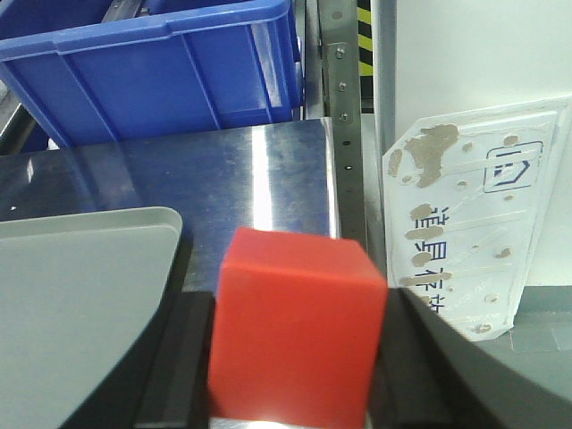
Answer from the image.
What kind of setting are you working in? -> It looks like a work area with shiny metal surfaces, plastic containers and a perforated metal post.
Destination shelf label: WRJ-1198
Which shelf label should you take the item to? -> WRJ-1198
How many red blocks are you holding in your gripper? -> You are holding one red block.
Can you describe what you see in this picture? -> A dark gripper holds a red block in front of a shiny metal surface, with a blue plastic bin, a grey tray and a worn white panel behind it.
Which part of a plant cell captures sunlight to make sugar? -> The chloroplast captures sunlight to make sugar.
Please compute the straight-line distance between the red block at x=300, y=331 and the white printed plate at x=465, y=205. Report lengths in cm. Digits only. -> 84.7
